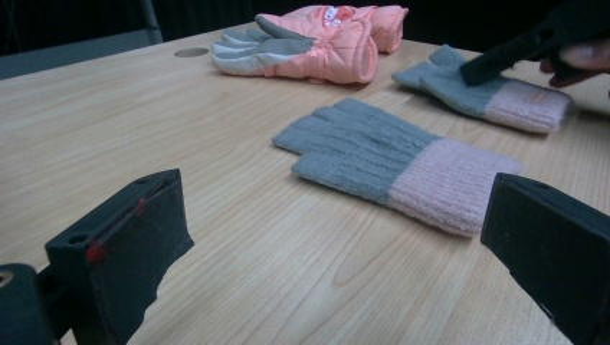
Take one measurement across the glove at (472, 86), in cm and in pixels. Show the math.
Real span ≈ 15.0 cm
Endpoints: (418, 64), (560, 122)
Span in pixels = √((560 - 418)² + (122 - 64)²) = 153 px
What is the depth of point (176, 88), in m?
0.346
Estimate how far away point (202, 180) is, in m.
0.212
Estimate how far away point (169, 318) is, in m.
0.134
